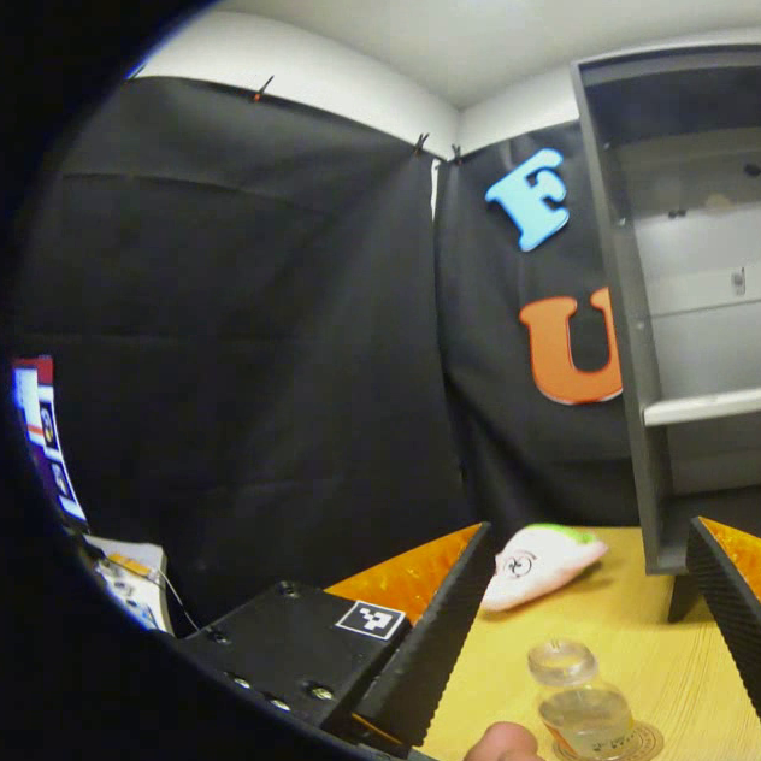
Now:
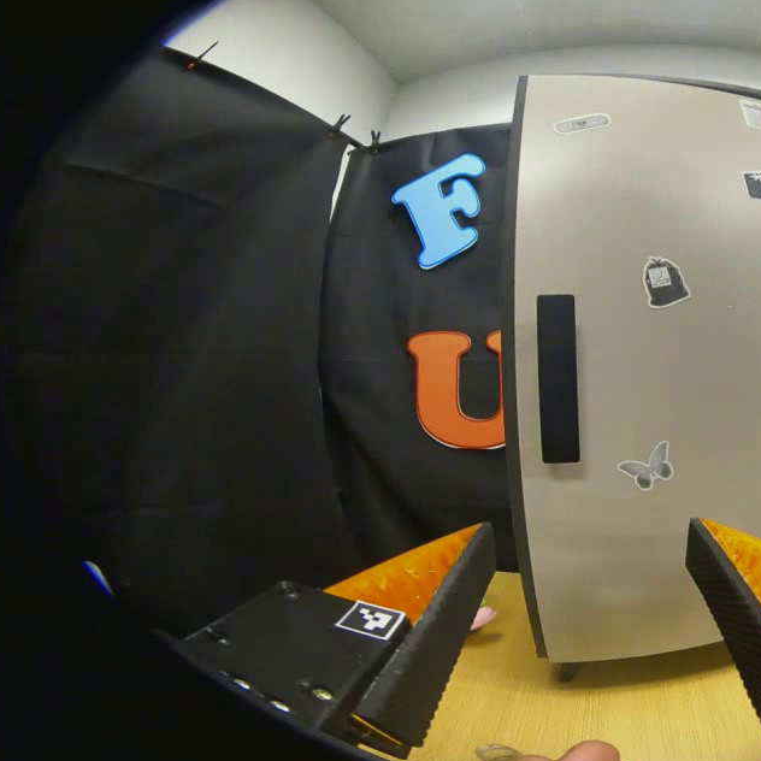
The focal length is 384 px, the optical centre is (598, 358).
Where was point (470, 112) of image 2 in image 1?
[534, 117]
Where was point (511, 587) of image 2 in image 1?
[625, 538]
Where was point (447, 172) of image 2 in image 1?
[529, 167]
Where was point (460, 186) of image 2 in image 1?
[544, 176]
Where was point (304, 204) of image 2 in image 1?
[405, 209]
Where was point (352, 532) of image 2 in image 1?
[470, 498]
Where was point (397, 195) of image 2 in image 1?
[490, 193]
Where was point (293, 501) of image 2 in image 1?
[410, 469]
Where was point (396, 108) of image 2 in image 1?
[465, 128]
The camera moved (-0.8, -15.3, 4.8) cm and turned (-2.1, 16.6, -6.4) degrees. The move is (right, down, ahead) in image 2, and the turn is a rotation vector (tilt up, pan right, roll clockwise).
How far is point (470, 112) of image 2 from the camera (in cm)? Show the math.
Same point in image 1: (534, 117)
Lens distortion: too large to triangulate
Depth ~ 114.0 cm
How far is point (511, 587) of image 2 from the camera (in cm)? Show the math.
Same point in image 1: (625, 538)
Lens distortion: too large to triangulate
Depth ~ 66.2 cm
